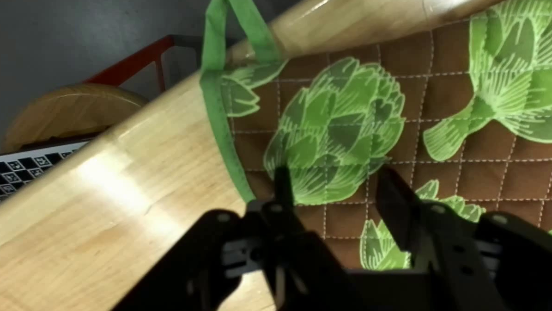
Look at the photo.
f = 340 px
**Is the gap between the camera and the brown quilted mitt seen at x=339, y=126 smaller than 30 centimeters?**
Yes.

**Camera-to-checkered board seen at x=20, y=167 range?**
About 48 centimeters.

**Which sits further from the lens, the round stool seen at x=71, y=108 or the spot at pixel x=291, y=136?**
The round stool seen at x=71, y=108.

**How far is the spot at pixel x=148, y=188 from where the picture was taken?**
About 20 centimeters.

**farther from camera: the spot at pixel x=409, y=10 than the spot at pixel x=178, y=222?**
No.

